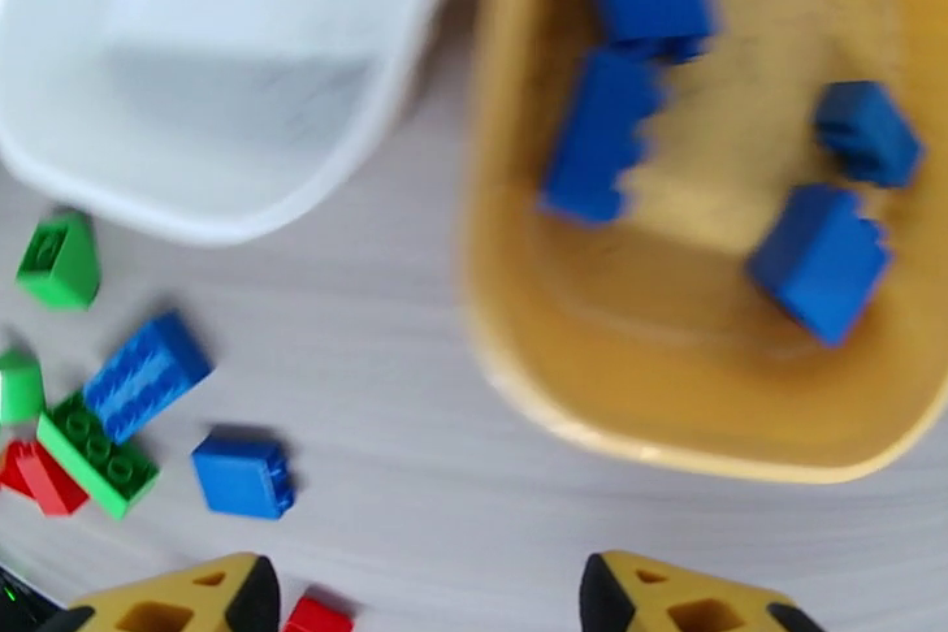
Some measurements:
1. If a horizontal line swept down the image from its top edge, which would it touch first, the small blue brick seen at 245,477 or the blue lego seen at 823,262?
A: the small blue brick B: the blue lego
B
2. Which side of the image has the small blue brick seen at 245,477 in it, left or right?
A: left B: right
A
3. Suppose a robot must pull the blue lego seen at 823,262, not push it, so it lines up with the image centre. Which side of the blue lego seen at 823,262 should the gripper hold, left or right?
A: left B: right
A
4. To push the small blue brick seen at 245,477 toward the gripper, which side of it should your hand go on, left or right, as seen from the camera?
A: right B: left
B
